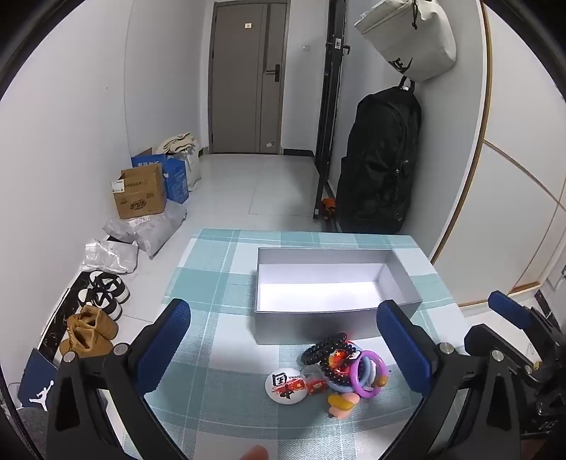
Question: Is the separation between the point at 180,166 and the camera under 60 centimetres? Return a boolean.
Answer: False

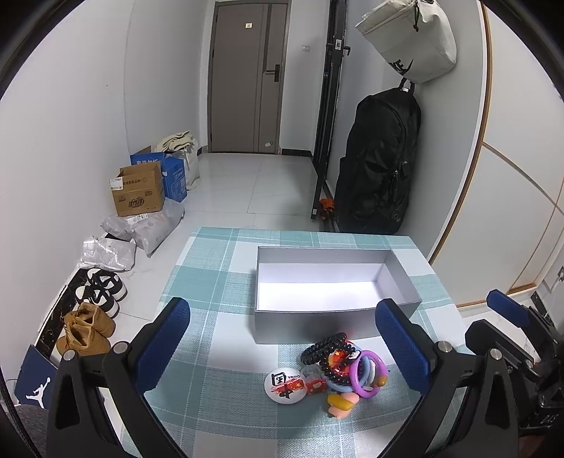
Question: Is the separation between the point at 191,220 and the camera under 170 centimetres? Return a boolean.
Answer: True

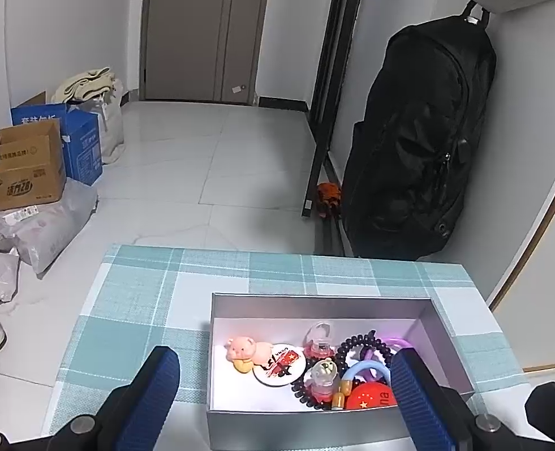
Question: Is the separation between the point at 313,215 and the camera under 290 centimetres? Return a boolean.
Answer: True

